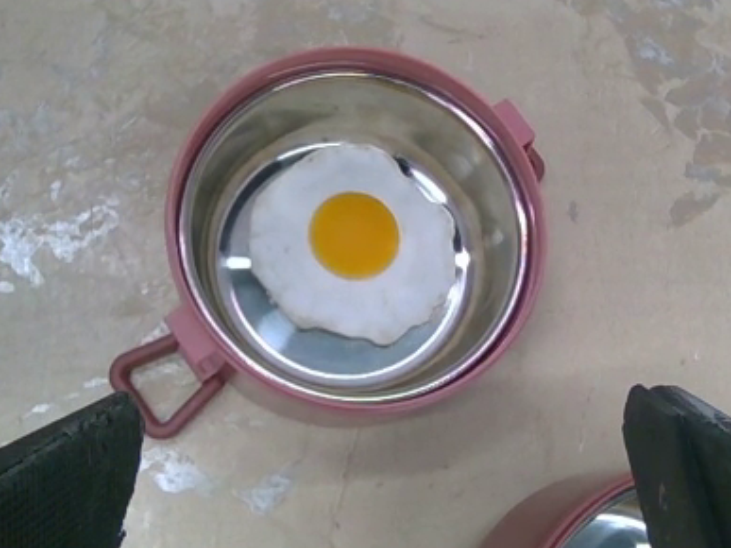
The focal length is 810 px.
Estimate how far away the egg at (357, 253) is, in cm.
35.8
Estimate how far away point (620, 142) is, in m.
0.417
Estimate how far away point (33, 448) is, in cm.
10.8
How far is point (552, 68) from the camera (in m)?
0.420
